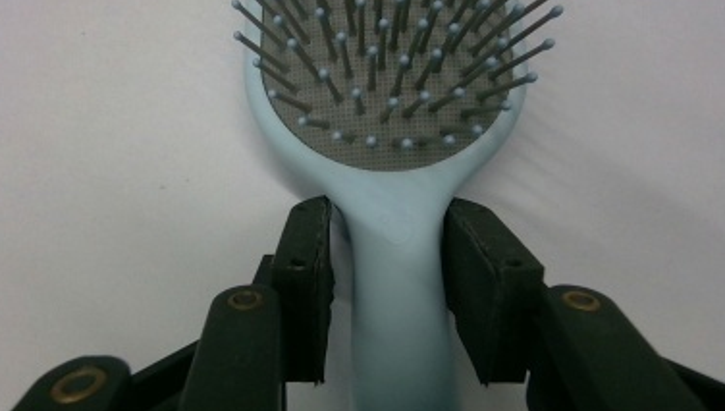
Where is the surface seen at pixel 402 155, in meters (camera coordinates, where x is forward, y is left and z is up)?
(0.093, -0.009, 0.011)

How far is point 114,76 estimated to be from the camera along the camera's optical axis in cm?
12.2

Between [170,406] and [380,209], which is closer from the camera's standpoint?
[170,406]

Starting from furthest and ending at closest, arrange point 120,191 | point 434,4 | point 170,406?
point 120,191 → point 434,4 → point 170,406

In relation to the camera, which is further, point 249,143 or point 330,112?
point 249,143

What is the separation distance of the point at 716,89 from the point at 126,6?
18.6 cm

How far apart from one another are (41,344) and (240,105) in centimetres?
8.4

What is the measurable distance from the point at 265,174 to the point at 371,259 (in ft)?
0.155

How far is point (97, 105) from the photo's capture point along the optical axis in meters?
0.120

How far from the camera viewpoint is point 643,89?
0.132 metres

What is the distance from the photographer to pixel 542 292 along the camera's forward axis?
0.071 m

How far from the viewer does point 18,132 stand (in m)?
0.117

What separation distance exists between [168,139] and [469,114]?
84mm

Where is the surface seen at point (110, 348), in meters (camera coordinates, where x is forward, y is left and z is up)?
(0.108, 0.067, -0.038)

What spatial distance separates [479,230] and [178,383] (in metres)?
0.059

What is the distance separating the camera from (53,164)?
11.6 cm

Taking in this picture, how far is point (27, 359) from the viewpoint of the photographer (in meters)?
0.106

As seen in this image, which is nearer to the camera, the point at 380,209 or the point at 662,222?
the point at 380,209

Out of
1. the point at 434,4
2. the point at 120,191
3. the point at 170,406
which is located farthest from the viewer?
the point at 120,191

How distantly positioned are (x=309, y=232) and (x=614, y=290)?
3.63 inches

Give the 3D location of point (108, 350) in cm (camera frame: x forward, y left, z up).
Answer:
(10.8, 6.7, -3.8)

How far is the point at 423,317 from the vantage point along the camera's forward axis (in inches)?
3.44

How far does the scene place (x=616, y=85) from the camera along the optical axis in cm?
13.2
